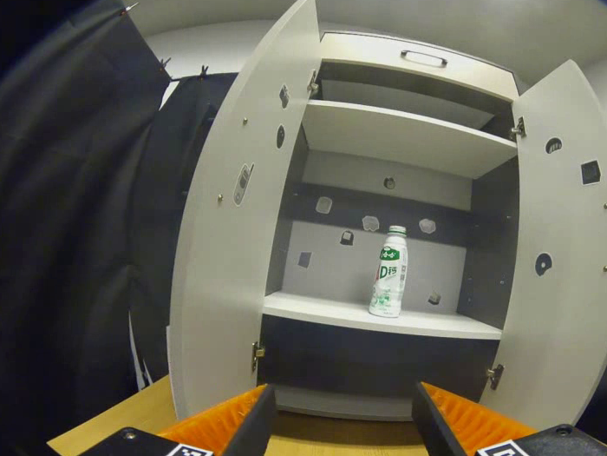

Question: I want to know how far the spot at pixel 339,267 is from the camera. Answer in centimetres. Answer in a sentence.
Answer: The estimated depth of the spot at pixel 339,267 from the camera is 75.4 cm.

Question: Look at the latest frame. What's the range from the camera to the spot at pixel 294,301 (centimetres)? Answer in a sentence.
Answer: Relative to the camera, the spot at pixel 294,301 sits at a depth of 57.1 cm.

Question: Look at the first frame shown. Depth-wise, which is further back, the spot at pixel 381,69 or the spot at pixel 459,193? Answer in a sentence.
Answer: Of the spot at pixel 381,69 and the spot at pixel 459,193, the one sitting further away is the spot at pixel 459,193.

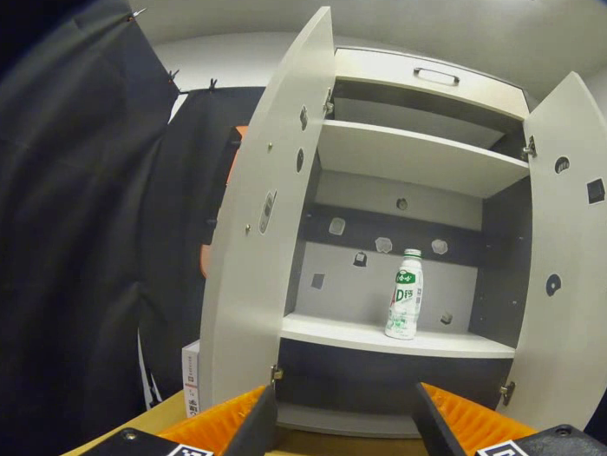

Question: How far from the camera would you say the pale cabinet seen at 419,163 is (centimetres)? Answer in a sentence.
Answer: Judging by eye, the pale cabinet seen at 419,163 is 61.7 cm from the camera.

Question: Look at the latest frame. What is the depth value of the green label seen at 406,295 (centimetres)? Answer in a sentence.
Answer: The camera sees the green label seen at 406,295 at a depth of 50.9 cm.

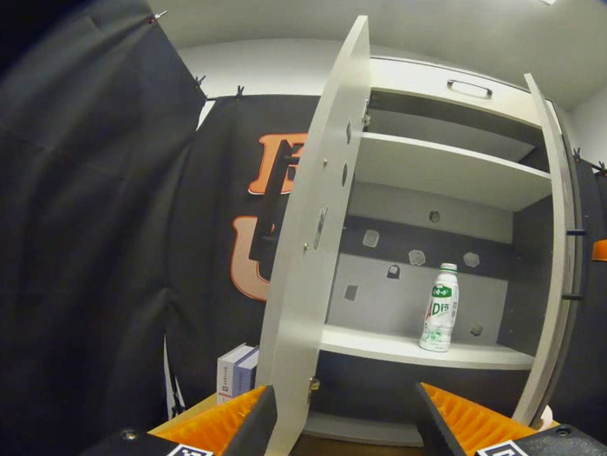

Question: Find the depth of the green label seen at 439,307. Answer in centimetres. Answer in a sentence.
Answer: The range from the camera to the green label seen at 439,307 is 48.4 cm.

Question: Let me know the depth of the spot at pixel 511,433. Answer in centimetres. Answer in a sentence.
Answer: From where the picture was taken, the spot at pixel 511,433 is about 5.5 cm away.

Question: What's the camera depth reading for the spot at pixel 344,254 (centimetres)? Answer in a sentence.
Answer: The z-distance from the camera to the spot at pixel 344,254 is 75.2 cm.

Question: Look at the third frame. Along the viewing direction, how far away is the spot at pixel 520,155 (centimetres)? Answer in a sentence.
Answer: Judging by eye, the spot at pixel 520,155 is 60.2 cm from the camera.

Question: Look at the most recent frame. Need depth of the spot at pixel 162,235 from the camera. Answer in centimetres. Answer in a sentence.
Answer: Relative to the camera, the spot at pixel 162,235 sits at a depth of 92.0 cm.

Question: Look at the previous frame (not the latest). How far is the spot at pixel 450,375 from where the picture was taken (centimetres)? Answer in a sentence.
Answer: The estimated depth of the spot at pixel 450,375 from the camera is 56.2 cm.

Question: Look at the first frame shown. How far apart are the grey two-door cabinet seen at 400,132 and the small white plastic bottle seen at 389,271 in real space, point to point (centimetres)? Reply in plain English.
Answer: Straight-line distance, the grey two-door cabinet seen at 400,132 to the small white plastic bottle seen at 389,271: 35.7 cm.

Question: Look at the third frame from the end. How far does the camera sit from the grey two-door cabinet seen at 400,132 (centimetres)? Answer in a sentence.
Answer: The grey two-door cabinet seen at 400,132 sits 57.6 cm from the camera.

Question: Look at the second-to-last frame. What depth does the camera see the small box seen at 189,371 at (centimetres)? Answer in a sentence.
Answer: Looking through the camera, the small box seen at 189,371 is about 47.9 cm away.

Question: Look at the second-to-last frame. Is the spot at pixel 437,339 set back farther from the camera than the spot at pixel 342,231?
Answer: no

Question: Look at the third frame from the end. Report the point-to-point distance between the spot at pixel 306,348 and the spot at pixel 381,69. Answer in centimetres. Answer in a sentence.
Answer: The 3D distance between the spot at pixel 306,348 and the spot at pixel 381,69 comes to 81.4 cm.

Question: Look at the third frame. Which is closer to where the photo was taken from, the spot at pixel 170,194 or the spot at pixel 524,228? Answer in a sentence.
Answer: Looking at the spot at pixel 170,194 and the spot at pixel 524,228, the camera sits closer to the spot at pixel 524,228.

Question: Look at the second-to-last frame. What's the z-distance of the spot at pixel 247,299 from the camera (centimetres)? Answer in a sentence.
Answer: The picture puts the spot at pixel 247,299 at a depth of 29.7 cm.

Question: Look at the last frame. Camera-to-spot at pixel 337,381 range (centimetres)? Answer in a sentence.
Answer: In camera coordinates, the spot at pixel 337,381 has a depth of 60.1 cm.

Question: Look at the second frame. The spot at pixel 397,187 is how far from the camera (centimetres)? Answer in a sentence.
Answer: The scene depth at the spot at pixel 397,187 is 77.2 cm.

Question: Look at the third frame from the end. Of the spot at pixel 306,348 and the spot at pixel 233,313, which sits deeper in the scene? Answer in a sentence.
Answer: When the spot at pixel 306,348 and the spot at pixel 233,313 are compared by camera distance, the farther is the spot at pixel 306,348.

